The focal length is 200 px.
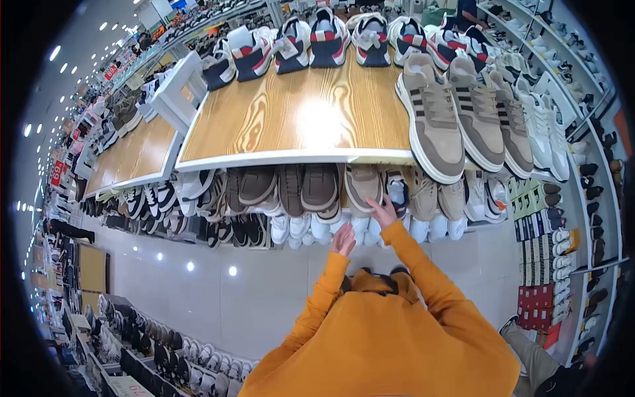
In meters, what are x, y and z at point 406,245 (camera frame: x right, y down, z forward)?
(0.207, 0.098, 0.488)

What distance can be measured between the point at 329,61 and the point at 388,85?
0.526 feet

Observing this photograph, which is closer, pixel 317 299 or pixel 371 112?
pixel 371 112

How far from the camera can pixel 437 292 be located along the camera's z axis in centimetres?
38.4

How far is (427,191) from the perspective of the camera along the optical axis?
62.4 centimetres

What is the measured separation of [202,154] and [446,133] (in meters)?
0.515

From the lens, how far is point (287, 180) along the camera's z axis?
2.006 ft

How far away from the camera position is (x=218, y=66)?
0.431 metres

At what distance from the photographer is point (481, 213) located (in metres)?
0.589

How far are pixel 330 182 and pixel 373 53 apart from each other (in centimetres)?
38.2

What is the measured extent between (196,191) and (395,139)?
0.642 meters

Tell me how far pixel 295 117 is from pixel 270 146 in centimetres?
8.7

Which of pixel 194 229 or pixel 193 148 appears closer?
pixel 193 148

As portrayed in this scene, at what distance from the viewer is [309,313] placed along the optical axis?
0.434m

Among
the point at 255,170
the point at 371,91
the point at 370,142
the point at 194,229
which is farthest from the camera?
the point at 194,229

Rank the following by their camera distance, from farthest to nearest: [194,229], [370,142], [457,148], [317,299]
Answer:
[194,229] > [317,299] > [370,142] > [457,148]

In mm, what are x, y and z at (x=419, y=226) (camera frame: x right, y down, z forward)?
(475, 100, 956)

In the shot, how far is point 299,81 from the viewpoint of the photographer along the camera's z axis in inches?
17.30

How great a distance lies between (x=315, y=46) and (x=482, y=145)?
0.447m

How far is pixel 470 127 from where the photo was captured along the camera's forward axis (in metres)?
0.296

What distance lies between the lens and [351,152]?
363mm

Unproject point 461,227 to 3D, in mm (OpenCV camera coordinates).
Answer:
(726, 111, 909)

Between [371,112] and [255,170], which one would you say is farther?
[255,170]
